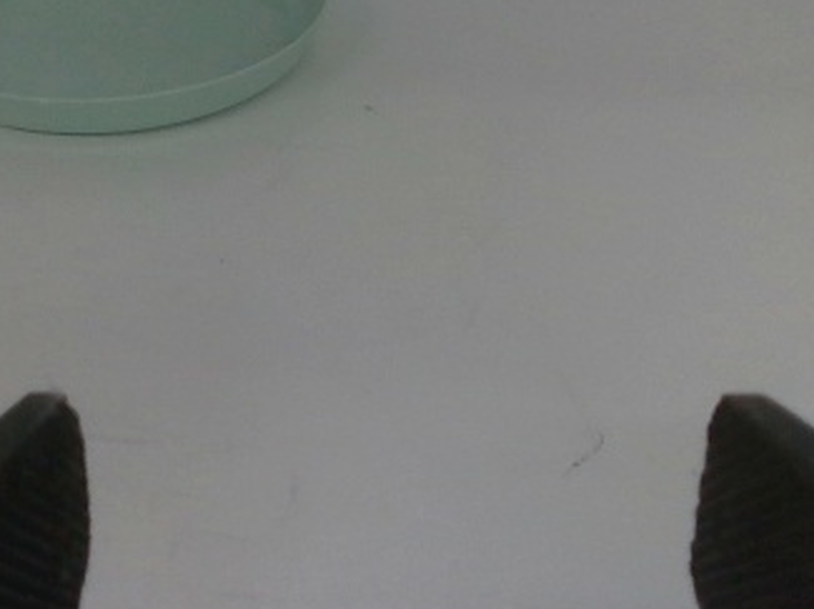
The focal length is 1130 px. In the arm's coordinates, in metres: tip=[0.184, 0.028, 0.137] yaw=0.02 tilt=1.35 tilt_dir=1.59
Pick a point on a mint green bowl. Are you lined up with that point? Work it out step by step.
Mint green bowl: at (98, 16)
Where the gripper would land if lowered straight down: below the image
Gap right in the image ~ -0.111 m
Gap up in the image ~ 0.360 m
Image right, in the arm's axes = (cos(yaw), sin(yaw)) = (cos(0.02), sin(0.02)) = (1.000, 0.020)
Image up, in the arm's axes = (-sin(yaw), cos(yaw)) = (-0.020, 1.000)
Move = gap right * image right + gap up * image up = -0.111 * (1.000, 0.020) + 0.360 * (-0.020, 1.000) = (-0.118, 0.358) m
Target = tip + move = (0.184, 0.028) + (-0.118, 0.358) = (0.066, 0.386) m
Distance to move = sqrt((-0.118)**2 + 0.358**2) = 0.377 m
Lined up (within 0.02 m)? 0.377 >= 0.02, so no
